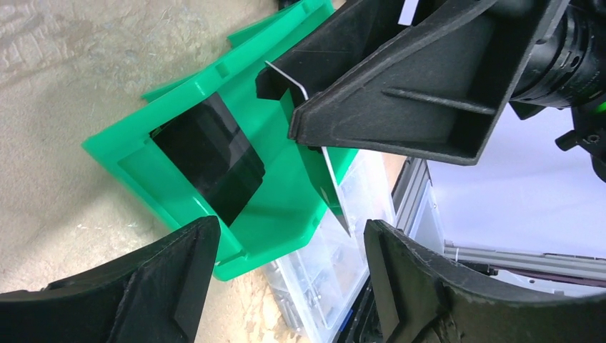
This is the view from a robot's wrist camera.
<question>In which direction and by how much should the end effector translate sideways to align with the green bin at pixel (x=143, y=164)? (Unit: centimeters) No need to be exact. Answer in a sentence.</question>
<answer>The horizontal offset in the image from the tool tip to the green bin at pixel (x=143, y=164) is 8 cm left.</answer>
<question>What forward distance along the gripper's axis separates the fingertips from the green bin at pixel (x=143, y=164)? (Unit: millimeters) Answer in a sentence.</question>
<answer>The green bin at pixel (x=143, y=164) lies ahead of the gripper tips, along the gripper axis, by 27 mm.</answer>
